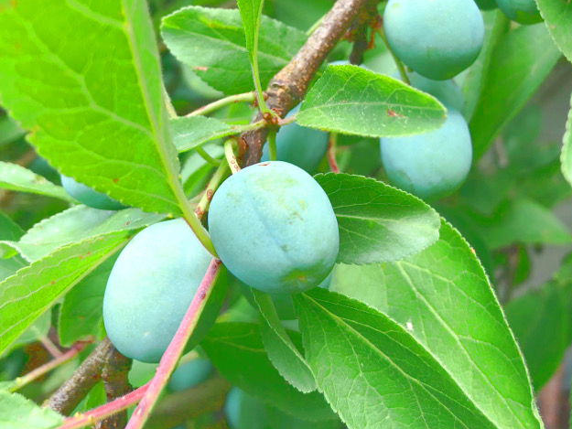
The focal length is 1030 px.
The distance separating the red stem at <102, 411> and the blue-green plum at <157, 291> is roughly 2.9 centimetres.
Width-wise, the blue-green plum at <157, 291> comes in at 2.4 centimetres.
